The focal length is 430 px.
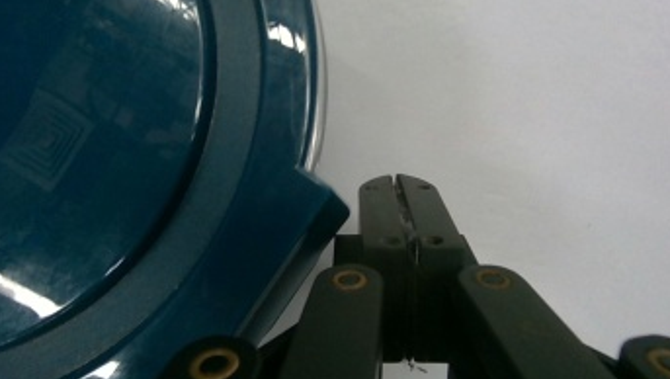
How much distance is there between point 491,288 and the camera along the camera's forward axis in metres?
0.068

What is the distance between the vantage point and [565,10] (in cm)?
15.3

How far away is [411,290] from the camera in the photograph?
0.256 ft

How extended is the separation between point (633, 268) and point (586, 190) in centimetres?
3.2

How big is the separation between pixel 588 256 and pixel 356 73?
0.107m

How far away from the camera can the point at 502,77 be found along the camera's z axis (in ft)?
0.500

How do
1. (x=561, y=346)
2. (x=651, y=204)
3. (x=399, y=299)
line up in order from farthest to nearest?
(x=651, y=204), (x=399, y=299), (x=561, y=346)

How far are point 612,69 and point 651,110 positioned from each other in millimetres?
21

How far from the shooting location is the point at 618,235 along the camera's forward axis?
0.479 feet

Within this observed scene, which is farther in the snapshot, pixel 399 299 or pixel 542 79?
pixel 542 79

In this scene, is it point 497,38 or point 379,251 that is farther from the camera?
point 497,38

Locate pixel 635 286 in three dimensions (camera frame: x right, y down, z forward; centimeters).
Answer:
(10.7, 3.4, 14.4)

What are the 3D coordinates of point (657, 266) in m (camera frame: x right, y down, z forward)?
(0.115, 0.028, 0.144)

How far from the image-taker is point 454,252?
0.078 metres

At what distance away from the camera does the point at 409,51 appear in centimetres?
15.5

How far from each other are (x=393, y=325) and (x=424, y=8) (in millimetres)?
123

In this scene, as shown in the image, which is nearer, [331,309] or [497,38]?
[331,309]

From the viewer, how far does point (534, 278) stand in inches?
5.77

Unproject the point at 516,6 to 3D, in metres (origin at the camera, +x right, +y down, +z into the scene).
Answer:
(0.068, -0.068, 0.154)

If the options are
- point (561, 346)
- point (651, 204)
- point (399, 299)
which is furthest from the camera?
point (651, 204)

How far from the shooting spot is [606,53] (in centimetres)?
15.1

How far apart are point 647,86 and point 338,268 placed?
0.479ft
